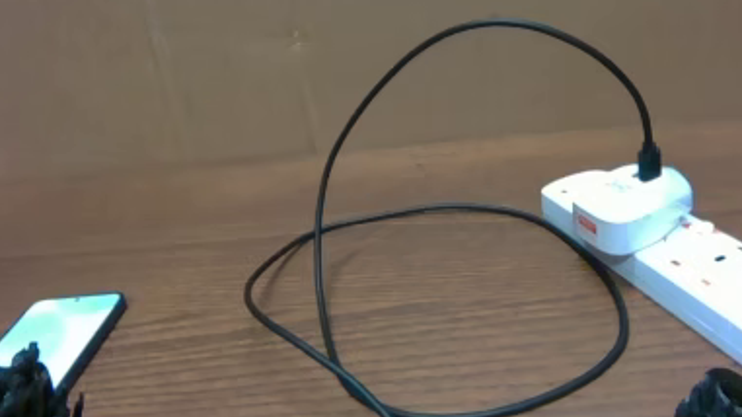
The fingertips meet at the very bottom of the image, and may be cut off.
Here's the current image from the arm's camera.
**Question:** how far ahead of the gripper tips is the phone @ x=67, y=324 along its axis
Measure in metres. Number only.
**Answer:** 0.277

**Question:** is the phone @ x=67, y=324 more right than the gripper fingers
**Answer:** no

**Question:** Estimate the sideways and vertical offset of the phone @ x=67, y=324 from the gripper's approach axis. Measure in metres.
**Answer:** left: 0.224, down: 0.209

